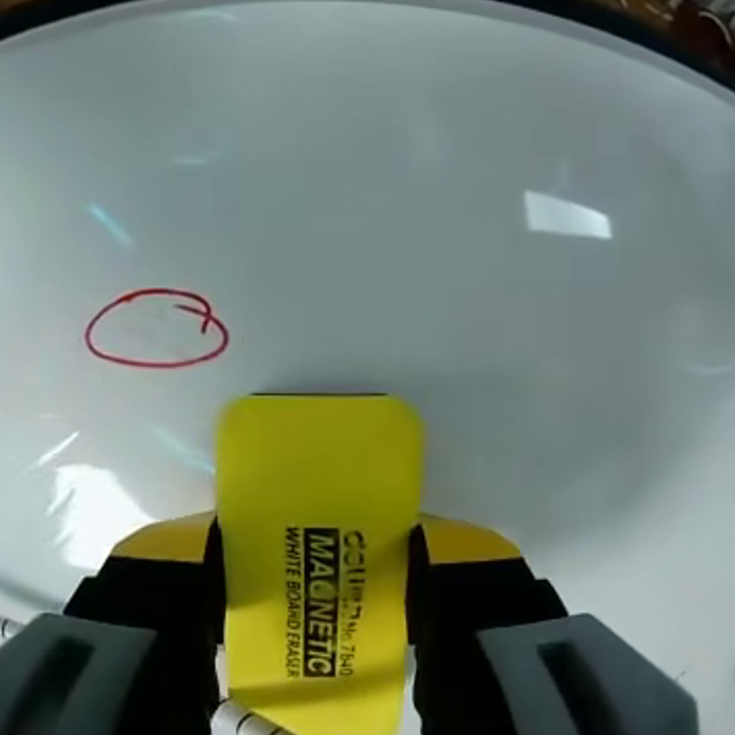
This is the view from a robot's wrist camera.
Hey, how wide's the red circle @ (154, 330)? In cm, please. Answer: Just about 2.6 cm.
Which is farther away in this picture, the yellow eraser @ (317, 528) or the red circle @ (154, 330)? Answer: the red circle
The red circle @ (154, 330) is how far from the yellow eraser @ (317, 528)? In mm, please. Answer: Looks like 79 mm.
